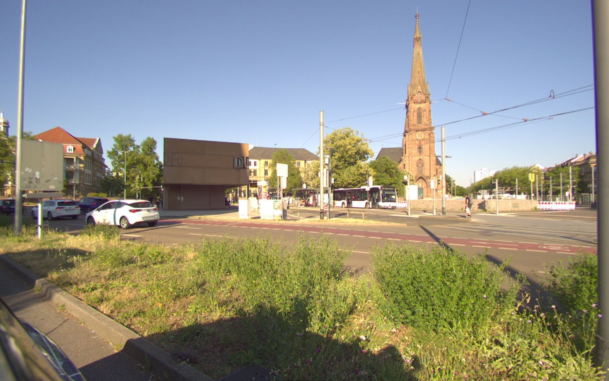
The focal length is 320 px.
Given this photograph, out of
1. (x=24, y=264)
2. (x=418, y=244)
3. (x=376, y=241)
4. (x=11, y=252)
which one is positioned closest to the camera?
(x=24, y=264)

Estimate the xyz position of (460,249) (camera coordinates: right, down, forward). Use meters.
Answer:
(4.74, 1.71, 9.31)

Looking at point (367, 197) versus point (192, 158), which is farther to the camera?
point (367, 197)

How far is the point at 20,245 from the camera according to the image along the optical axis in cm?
915

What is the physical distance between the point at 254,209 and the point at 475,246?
82.2ft

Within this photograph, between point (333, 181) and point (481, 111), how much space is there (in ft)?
37.6

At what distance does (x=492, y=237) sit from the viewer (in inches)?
488

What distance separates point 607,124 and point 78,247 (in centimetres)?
1068

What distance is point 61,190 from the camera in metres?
11.0

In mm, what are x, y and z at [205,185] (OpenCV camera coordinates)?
(-10360, -400, 34598)

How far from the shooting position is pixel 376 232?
13.8 m

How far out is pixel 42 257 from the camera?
7.27 metres

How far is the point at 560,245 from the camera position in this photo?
10.0 meters

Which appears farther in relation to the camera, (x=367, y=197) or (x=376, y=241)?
(x=367, y=197)

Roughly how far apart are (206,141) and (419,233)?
27.2 meters

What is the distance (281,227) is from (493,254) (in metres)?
9.65

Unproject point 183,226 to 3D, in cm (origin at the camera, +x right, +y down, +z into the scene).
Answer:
(-642, 198, 1746)

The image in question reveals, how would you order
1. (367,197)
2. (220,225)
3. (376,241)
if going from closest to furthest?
(376,241) → (220,225) → (367,197)

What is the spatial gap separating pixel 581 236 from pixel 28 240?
20362mm

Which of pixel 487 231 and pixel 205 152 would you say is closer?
pixel 487 231

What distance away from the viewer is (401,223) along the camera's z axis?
65.6 ft

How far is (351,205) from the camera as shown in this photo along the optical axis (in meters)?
43.3

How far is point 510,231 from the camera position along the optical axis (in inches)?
582
